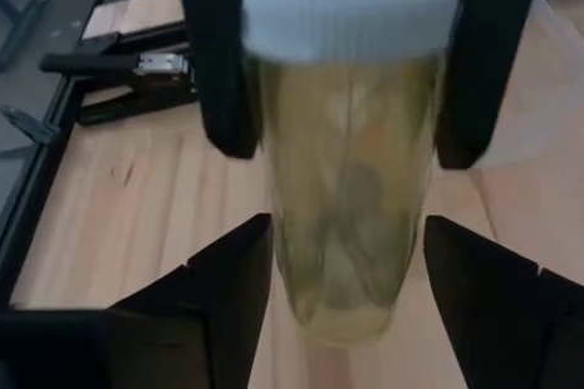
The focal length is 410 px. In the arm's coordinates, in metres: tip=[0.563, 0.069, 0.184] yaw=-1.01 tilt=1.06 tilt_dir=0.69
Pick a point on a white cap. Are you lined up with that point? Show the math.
White cap: at (359, 10)
Where the gripper would land if lowered straight down: (403, 385)
Error right in the picture ≈ 0.010 m, ignoring height (the point only appears left of the landing spot because of the viewpoint)
Error up in the picture ≈ 0.002 m
Picture right, in the arm's axes = (cos(yaw), sin(yaw)) = (cos(-1.01), sin(-1.01)) = (0.532, -0.847)
Picture up, in the arm's axes = (-sin(yaw), cos(yaw)) = (0.847, 0.532)
Move = error right × picture right + error up × picture up = 0.010 × (0.532, -0.847) + 0.002 × (0.847, 0.532) = (0.007, -0.007) m
Target = tip + move = (0.563, 0.069) + (0.007, -0.007) = (0.570, 0.062) m
Length of the move = √(0.007² + (-0.007)²) = 0.010 m
Lined up (within 0.02 m)? 0.010 < 0.02, so yes
